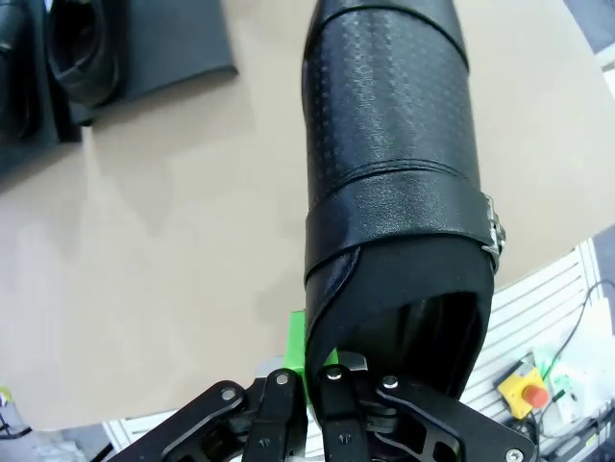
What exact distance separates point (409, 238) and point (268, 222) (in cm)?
32.9

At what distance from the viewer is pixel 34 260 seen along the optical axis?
1.306ft

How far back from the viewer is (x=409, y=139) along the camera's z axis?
10.5cm

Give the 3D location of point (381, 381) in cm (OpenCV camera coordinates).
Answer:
(2.3, 4.5, 10.1)

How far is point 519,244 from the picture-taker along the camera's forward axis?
0.426 meters

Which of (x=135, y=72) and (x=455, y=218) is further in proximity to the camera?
(x=135, y=72)

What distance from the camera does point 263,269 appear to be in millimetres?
412

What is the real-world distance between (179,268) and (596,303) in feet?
2.616

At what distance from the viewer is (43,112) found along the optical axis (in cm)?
33.4

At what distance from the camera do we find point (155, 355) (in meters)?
0.401

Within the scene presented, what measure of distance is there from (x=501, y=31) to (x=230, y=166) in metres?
0.483

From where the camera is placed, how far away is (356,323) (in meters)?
0.096

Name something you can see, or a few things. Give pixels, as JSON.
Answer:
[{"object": "small metal buckle", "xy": [495, 226]}]

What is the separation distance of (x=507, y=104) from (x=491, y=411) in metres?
0.546

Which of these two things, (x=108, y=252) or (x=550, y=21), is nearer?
(x=108, y=252)

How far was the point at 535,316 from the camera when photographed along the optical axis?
0.558 meters

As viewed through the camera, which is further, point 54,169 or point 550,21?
point 550,21

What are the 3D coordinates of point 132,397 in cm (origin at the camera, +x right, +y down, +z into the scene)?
(-23.8, 21.7, 39.6)
